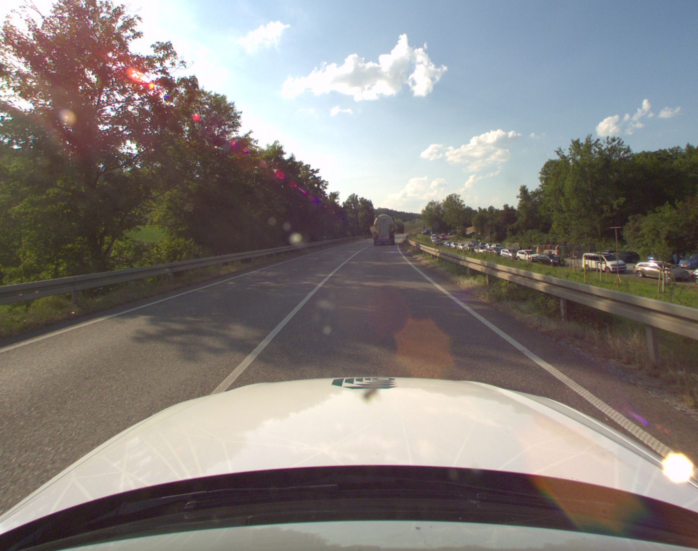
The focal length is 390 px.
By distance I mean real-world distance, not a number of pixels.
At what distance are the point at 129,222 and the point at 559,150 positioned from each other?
251 feet

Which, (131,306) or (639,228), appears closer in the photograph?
(131,306)

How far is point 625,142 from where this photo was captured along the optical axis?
60.4 metres

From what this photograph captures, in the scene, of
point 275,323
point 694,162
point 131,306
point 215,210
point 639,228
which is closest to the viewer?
point 275,323

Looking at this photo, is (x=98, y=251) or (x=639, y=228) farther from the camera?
(x=639, y=228)

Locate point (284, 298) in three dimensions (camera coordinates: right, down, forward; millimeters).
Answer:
(-1592, 527, 9634)

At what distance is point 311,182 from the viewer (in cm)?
4400

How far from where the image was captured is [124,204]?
14.6m

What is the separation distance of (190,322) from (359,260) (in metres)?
16.3

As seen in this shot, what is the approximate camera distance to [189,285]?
12.3m

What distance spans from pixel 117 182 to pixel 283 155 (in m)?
20.3

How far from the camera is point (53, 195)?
16.8 meters

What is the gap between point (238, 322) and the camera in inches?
278

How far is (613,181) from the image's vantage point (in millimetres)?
60625

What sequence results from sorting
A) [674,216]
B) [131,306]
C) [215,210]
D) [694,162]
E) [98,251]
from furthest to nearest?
[694,162]
[674,216]
[215,210]
[98,251]
[131,306]

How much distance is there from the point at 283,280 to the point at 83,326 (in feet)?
22.9

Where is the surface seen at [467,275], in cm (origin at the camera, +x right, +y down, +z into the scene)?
(380, -1, 1240)

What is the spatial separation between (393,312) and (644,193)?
71.1m

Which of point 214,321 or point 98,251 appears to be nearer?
point 214,321

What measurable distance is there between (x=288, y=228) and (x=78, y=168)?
26910mm

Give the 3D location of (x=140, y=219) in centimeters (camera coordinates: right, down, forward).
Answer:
(-1056, -282, 1961)

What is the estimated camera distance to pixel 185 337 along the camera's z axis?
6.12m

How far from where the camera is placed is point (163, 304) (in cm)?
910
